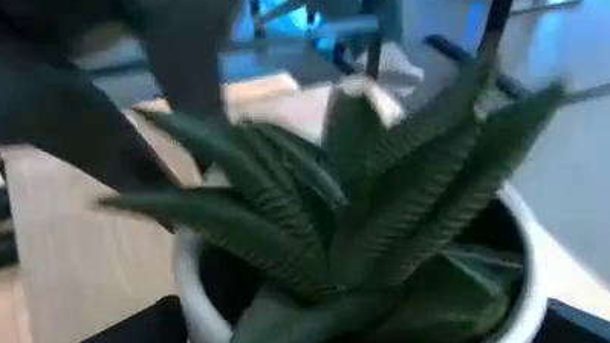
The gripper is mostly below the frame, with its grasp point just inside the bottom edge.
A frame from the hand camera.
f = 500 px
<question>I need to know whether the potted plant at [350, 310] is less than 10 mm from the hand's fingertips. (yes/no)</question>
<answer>No.</answer>
